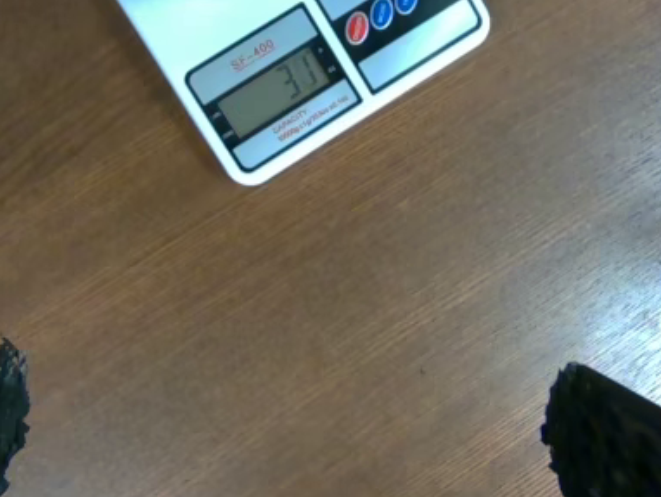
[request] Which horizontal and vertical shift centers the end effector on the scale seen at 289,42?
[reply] 0.3 centimetres left; 1.8 centimetres up
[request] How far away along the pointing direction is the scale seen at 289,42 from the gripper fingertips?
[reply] ~20.3 centimetres
